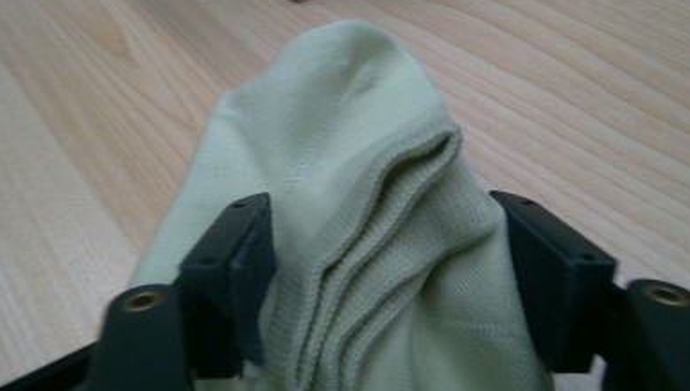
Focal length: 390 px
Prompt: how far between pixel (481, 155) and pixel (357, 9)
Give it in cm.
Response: That's roughly 8.6 centimetres.

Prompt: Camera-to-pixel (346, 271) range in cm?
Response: Close to 7.6 centimetres.

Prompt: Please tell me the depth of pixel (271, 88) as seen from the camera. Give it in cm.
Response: 9.9 centimetres, roughly.

